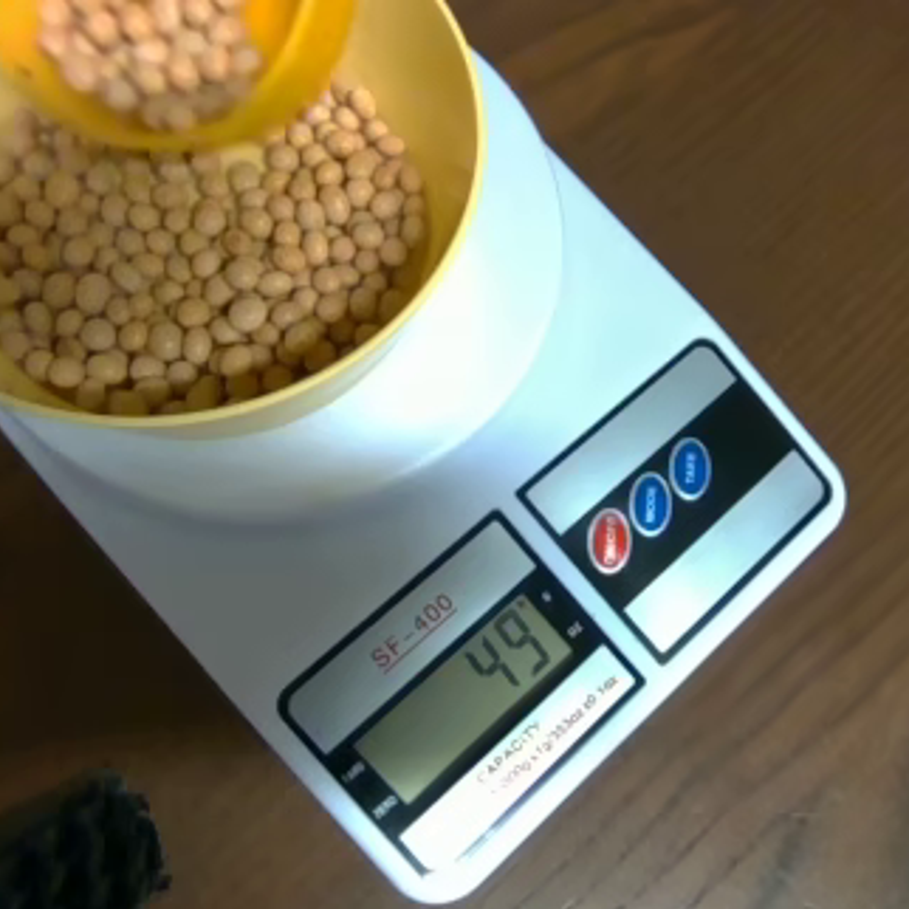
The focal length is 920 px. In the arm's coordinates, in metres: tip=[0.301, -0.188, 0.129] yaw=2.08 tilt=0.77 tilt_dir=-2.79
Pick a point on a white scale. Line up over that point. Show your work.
White scale: at (453, 566)
Spot straight below the gripper: (479, 812)
Gap right in the image: about -0.009 m
Gap up in the image: about 0.056 m
Image right, in the arm's axes = (cos(yaw), sin(yaw)) = (cos(2.08), sin(2.08)) = (-0.487, 0.873)
Image up, in the arm's axes = (-sin(yaw), cos(yaw)) = (-0.873, -0.487)
Move = gap right * image right + gap up * image up = -0.009 * (-0.487, 0.873) + 0.056 * (-0.873, -0.487) = (-0.045, -0.035) m
New position = tip + move = (0.301, -0.188) + (-0.045, -0.035) = (0.256, -0.223) m
Length of the move = sqrt((-0.045)^2 + (-0.035)^2) = 0.057 m
Lined up to begin with (within 0.02 m)? 0.057 >= 0.02, so no
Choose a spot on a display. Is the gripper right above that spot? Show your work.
Display: at (509, 659)
Spot straight below the gripper: (479, 812)
Gap right in the image: about 0.006 m
Gap up in the image: about 0.035 m
Image right, in the arm's axes = (cos(yaw), sin(yaw)) = (cos(2.08), sin(2.08)) = (-0.487, 0.873)
Image up, in the arm's axes = (-sin(yaw), cos(yaw)) = (-0.873, -0.487)
Move = gap right * image right + gap up * image up = 0.006 * (-0.487, 0.873) + 0.035 * (-0.873, -0.487) = (-0.033, -0.012) m
New position = tip + move = (0.301, -0.188) + (-0.033, -0.012) = (0.268, -0.200) m
Length of the move = sqrt((-0.033)^2 + (-0.012)^2) = 0.035 m
Lined up (within 0.02 m)? 0.035 >= 0.02, so no
